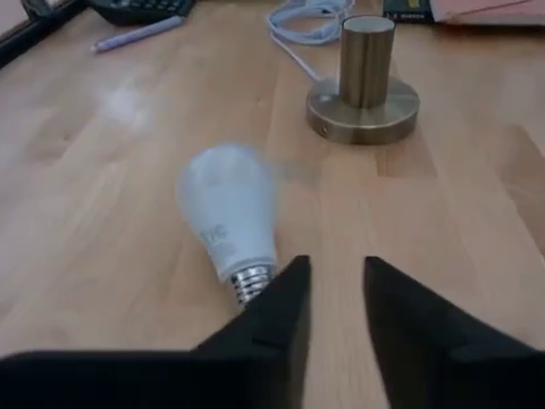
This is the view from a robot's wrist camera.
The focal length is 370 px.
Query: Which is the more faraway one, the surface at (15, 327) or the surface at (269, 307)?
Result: the surface at (15, 327)
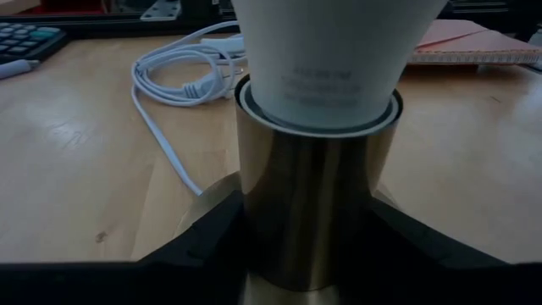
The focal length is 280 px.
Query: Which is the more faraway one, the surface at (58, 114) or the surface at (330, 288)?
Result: the surface at (58, 114)
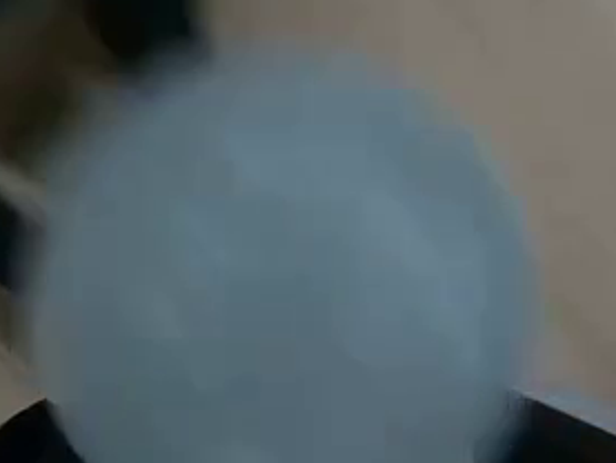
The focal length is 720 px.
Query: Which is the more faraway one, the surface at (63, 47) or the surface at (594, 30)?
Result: the surface at (594, 30)
